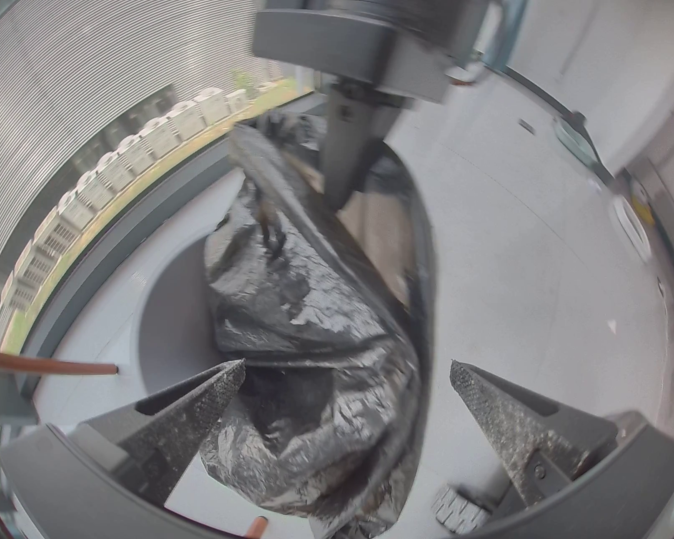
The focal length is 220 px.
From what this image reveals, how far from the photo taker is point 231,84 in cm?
41.4

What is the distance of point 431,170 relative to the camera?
22.91 inches

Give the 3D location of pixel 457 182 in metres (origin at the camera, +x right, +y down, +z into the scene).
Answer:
(0.364, -0.260, 0.573)

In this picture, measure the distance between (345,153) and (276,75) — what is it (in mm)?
665

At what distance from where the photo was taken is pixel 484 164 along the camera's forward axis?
0.630m

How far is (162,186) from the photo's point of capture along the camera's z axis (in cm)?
43.3

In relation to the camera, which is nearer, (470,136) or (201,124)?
(201,124)

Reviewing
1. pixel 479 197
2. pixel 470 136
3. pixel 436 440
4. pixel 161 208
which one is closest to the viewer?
pixel 436 440

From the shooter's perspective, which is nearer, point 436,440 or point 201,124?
point 436,440

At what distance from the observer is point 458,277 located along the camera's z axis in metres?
0.454

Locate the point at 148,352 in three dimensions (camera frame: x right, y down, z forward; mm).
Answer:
(-170, 76, 151)

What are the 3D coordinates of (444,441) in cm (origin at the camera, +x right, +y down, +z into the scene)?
(20.2, 33.1, 32.3)

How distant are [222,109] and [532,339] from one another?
0.989m

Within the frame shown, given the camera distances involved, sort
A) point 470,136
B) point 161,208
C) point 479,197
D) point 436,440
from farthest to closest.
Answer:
1. point 470,136
2. point 479,197
3. point 161,208
4. point 436,440

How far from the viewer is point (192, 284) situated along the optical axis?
0.205m

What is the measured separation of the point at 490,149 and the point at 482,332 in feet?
2.441

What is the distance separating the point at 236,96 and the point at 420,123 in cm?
64.3

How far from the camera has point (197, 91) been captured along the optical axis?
361 mm

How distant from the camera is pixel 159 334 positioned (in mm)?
170

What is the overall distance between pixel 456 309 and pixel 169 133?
30.76 inches

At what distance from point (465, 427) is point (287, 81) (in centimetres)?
100.8

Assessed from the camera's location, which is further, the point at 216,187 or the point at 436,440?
the point at 216,187

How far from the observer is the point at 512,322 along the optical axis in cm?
42.1
